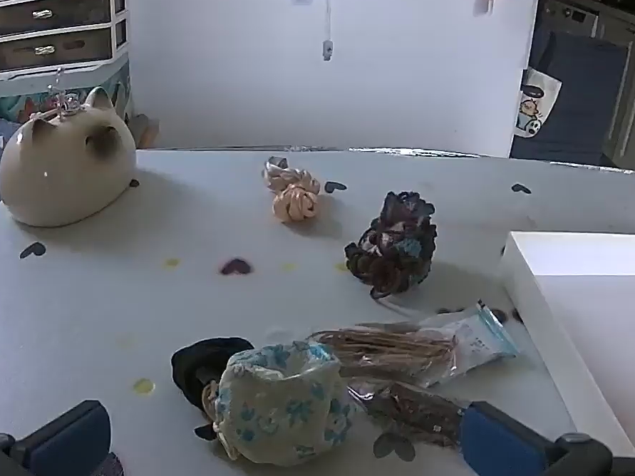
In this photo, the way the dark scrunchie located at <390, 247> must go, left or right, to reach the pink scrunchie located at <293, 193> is left.
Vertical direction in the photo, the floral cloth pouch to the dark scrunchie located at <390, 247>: up.
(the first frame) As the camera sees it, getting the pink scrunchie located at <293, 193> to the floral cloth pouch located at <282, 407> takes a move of 1.1 centimetres left, 16.4 centimetres down and 24.2 centimetres back.
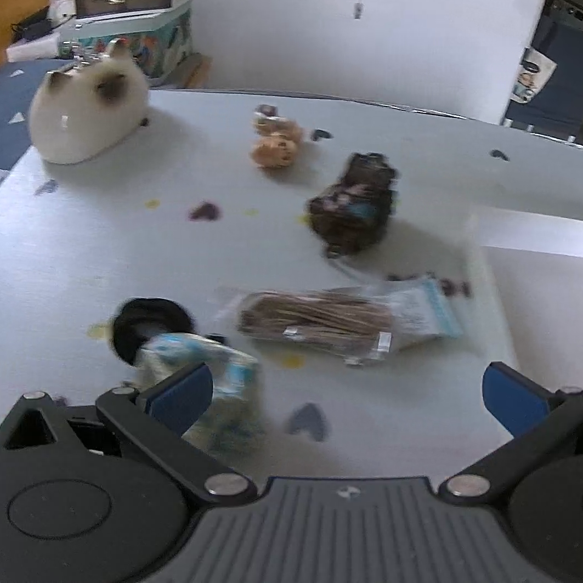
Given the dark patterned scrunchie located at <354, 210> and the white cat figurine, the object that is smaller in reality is the dark patterned scrunchie.
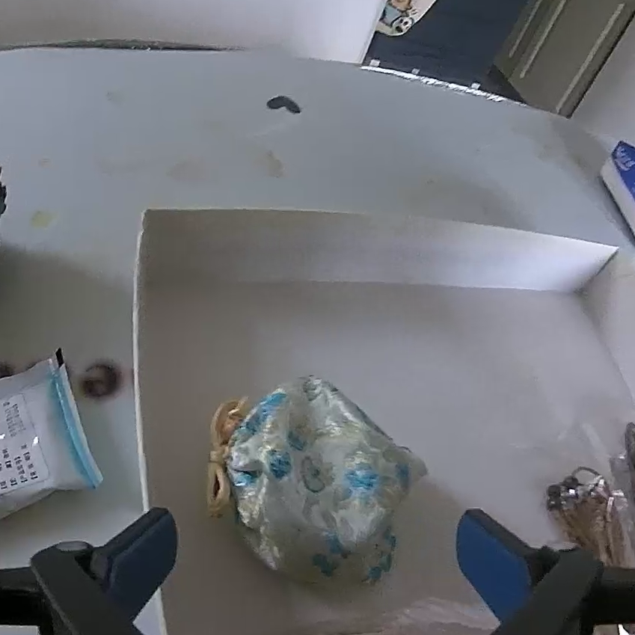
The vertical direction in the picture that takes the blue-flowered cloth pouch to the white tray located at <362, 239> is up.
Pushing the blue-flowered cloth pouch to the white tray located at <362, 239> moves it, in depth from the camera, farther
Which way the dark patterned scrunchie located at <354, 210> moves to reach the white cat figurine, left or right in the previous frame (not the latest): left.
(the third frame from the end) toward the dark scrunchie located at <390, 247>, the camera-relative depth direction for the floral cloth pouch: farther
